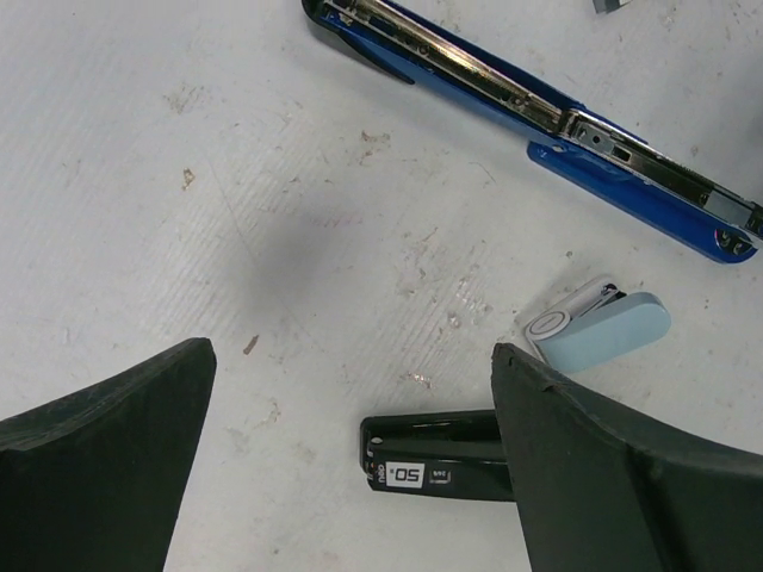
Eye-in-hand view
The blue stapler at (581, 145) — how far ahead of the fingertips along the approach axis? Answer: 0.138m
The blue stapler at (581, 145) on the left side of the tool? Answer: no
